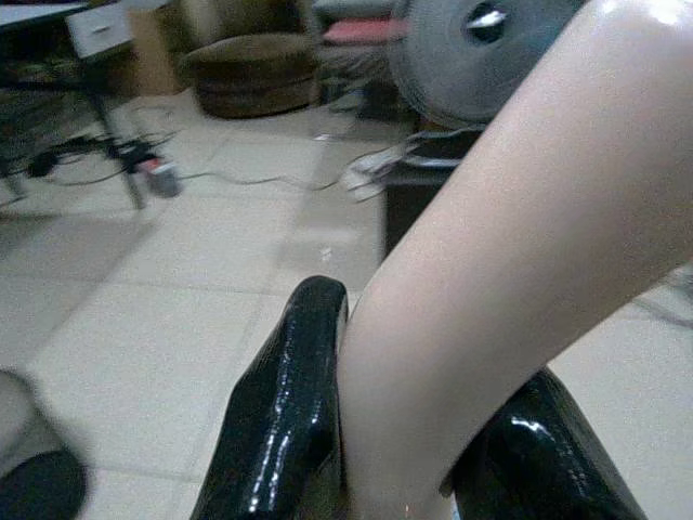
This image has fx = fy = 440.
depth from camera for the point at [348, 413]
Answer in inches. Around 2.4 inches.
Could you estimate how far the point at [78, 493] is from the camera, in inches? Around 31.2 inches.
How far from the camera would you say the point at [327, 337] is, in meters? Around 0.066 meters.
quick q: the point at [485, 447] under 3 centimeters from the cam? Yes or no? No.
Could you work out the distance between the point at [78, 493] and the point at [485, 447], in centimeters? Around 97.6 centimeters.
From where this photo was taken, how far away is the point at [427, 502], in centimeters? Around 6.8 centimeters.
